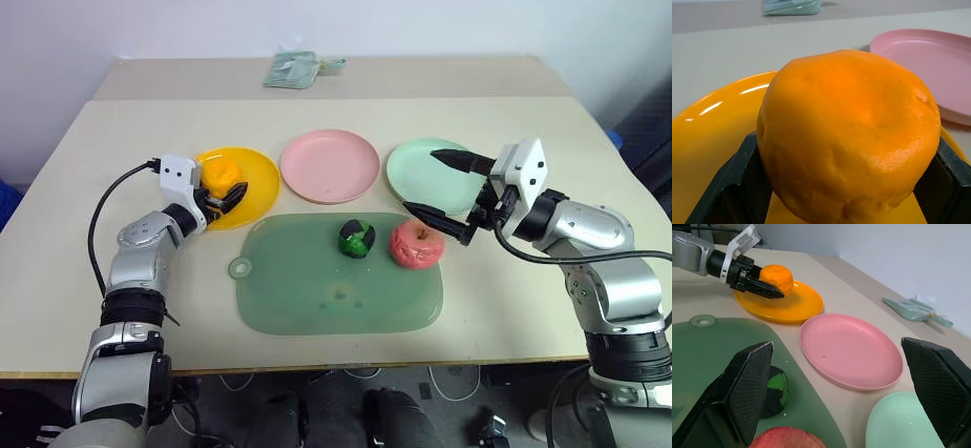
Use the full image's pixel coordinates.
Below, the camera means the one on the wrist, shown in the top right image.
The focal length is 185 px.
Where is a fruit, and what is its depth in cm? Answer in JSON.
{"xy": [849, 135], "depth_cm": 5.4}
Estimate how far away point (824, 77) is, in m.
0.063
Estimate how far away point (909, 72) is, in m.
0.071
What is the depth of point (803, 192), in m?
0.057
